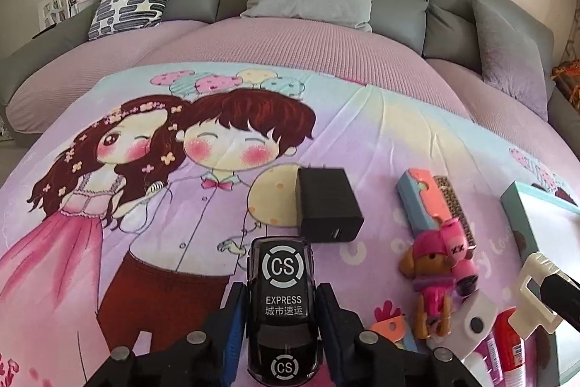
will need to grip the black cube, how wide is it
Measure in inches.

around 1.6 in

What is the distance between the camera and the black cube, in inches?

around 6.3 in

